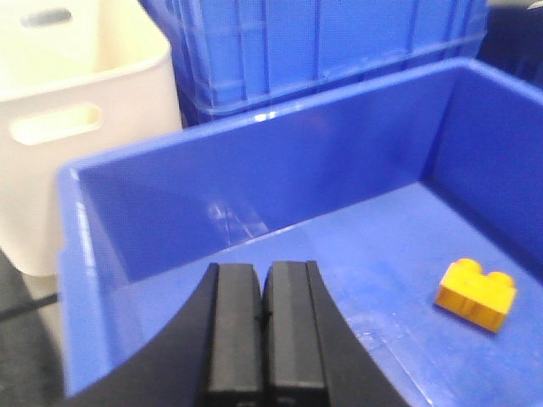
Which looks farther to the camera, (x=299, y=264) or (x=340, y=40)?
(x=340, y=40)

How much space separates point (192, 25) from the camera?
42.5cm

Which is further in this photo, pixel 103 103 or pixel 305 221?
pixel 305 221

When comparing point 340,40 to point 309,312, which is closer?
point 309,312

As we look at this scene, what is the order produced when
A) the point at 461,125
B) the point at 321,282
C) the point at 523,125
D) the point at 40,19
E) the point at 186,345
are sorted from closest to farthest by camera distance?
the point at 186,345 → the point at 321,282 → the point at 523,125 → the point at 461,125 → the point at 40,19

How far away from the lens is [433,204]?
0.548m

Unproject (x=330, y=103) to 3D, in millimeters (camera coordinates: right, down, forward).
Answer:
(73, -88, 449)

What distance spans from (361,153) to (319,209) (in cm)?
8.8

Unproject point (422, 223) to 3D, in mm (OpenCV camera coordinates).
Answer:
(199, 47, 524)

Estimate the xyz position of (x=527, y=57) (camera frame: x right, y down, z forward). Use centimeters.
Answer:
(41.7, -20.1, 66.2)

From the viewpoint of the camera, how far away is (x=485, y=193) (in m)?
0.514

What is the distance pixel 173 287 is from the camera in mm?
467

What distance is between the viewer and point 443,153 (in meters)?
0.554

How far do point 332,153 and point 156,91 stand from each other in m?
0.207

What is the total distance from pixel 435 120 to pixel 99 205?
0.406 metres

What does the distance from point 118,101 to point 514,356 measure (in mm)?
437

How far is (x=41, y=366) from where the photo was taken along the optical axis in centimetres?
41.4

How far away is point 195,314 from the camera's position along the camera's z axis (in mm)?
88

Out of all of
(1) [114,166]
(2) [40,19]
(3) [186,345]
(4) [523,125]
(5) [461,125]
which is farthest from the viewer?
(2) [40,19]

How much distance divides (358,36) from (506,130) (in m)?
0.193

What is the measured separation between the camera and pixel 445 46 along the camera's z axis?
1.815 feet

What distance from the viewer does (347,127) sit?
0.477m

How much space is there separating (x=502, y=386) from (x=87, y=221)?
0.377 metres
